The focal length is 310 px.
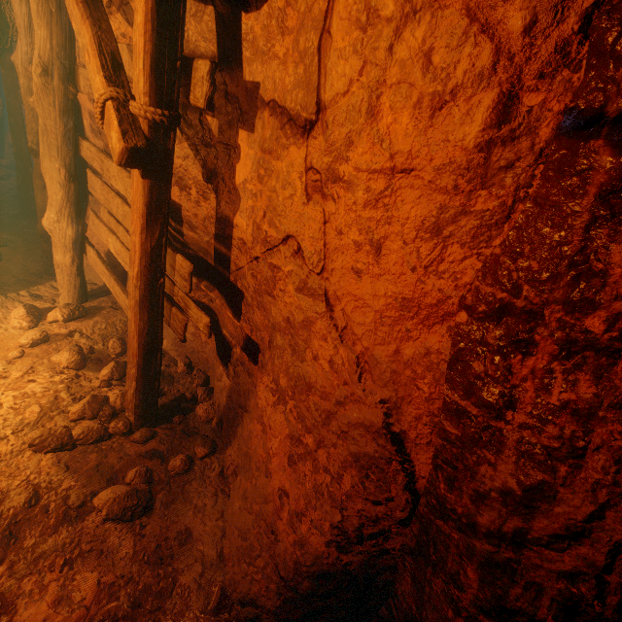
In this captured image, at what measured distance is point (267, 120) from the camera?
80.7 inches

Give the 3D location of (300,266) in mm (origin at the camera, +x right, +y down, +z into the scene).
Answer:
(-68, -295, 2074)

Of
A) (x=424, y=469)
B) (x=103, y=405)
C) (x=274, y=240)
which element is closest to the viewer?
(x=424, y=469)

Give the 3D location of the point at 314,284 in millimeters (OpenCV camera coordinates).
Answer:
(22, -173, 2008)

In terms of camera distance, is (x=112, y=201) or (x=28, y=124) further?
(x=28, y=124)

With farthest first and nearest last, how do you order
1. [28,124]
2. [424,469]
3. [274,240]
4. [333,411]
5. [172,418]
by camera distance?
1. [28,124]
2. [172,418]
3. [274,240]
4. [333,411]
5. [424,469]

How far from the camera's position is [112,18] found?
255cm

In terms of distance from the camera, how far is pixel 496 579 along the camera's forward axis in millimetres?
1245

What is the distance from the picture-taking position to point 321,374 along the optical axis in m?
2.05

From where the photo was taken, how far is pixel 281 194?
2062 mm

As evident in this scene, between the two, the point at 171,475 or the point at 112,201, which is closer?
the point at 171,475

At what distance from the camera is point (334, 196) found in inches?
67.0

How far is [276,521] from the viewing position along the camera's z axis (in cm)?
220

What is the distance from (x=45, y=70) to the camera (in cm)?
323

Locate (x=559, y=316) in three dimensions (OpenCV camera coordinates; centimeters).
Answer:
(81, 2, 102)

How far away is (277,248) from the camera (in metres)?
2.23

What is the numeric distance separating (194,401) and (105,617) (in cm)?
199

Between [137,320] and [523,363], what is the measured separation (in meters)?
2.69

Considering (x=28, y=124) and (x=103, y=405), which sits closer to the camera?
(x=103, y=405)

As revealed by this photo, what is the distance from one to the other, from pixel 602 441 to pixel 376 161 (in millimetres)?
1333

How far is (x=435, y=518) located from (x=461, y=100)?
181 centimetres

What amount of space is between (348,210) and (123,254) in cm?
281

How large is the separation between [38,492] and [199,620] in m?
1.65
